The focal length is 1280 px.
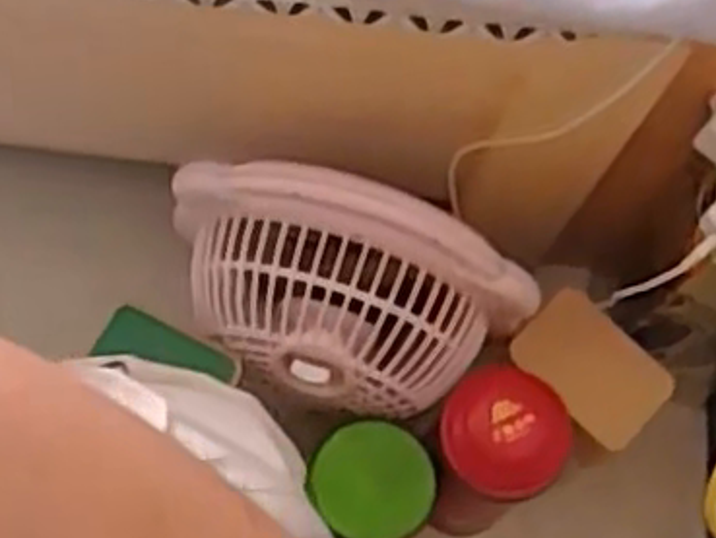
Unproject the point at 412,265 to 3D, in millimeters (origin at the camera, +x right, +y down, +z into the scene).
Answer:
(35, -3, 816)

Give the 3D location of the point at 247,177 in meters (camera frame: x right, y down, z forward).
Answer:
(-0.069, -0.057, 0.800)

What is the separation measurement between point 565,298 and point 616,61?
263 millimetres

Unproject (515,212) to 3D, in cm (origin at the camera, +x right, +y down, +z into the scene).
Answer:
(12.1, -4.4, 98.2)

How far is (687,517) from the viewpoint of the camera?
1066mm

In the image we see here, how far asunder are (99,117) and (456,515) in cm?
40.0

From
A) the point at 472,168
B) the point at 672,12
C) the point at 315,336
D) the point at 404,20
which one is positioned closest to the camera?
the point at 672,12

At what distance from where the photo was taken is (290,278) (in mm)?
820

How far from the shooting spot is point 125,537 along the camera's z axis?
322 mm

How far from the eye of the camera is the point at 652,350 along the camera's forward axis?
93.5cm

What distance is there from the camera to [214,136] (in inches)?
34.64

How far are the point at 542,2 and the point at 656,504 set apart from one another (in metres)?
0.581

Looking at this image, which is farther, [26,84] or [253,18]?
[26,84]

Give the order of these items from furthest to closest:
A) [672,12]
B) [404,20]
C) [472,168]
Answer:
1. [472,168]
2. [404,20]
3. [672,12]

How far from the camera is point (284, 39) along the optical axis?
729mm

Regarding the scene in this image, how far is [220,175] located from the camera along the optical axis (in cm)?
80.8

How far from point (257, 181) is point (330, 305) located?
0.103 m

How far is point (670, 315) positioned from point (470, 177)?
0.172 m

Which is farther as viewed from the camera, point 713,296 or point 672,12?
point 713,296

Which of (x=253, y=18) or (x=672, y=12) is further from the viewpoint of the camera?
(x=253, y=18)

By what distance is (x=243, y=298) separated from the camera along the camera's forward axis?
838 millimetres

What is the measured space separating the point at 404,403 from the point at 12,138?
349 mm

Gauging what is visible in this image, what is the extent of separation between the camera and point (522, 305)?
849 millimetres
